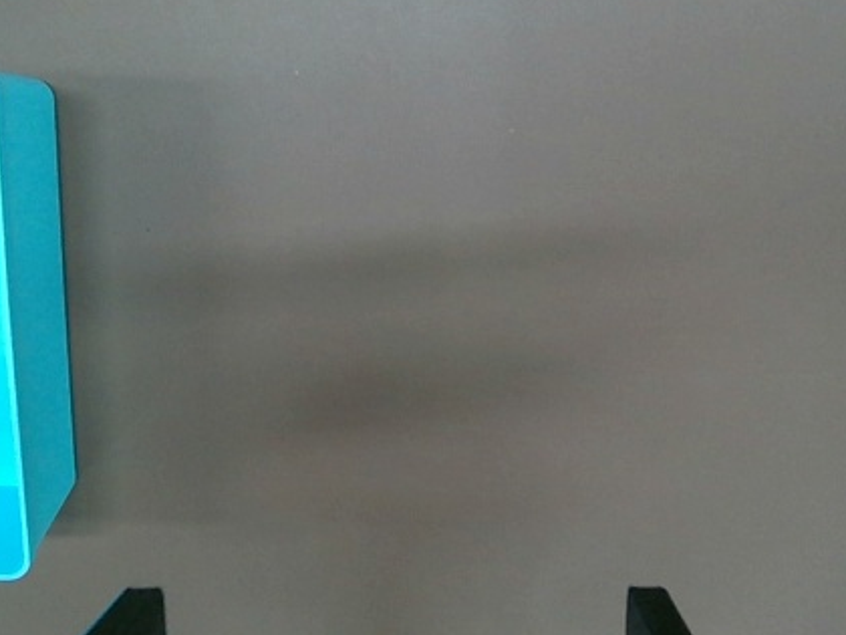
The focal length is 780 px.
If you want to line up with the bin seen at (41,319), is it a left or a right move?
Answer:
left
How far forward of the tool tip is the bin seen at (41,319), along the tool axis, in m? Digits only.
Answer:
0.335
